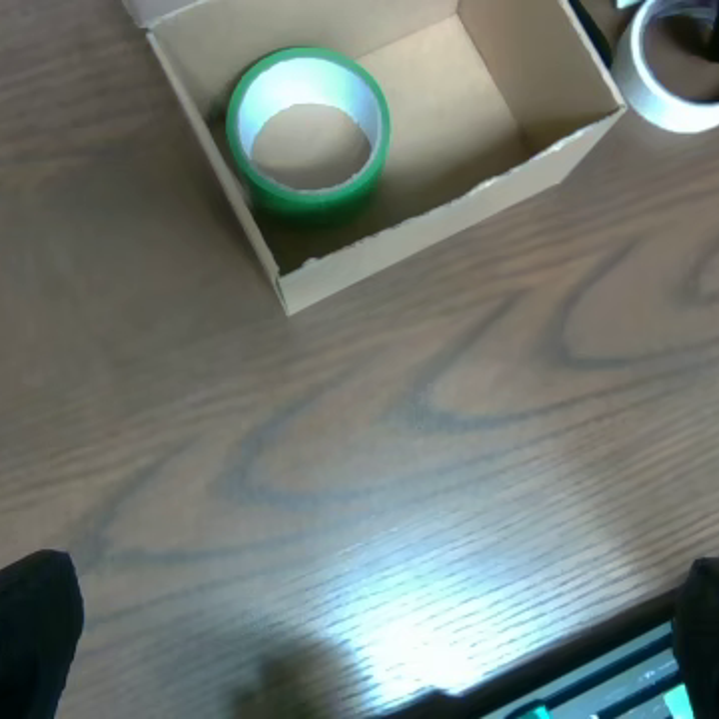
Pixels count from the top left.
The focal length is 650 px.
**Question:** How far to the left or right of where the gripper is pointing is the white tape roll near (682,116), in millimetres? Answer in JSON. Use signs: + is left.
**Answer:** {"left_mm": -194}

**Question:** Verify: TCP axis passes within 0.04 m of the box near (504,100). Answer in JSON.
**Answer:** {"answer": false}

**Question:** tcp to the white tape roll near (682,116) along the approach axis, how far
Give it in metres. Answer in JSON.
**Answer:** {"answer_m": 0.362}

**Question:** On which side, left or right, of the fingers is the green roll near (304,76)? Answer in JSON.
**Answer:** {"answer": "left"}

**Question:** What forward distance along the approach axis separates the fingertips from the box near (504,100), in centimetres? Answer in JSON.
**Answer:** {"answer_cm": 37.5}

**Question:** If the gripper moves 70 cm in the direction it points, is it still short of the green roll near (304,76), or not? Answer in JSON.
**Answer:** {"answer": false}

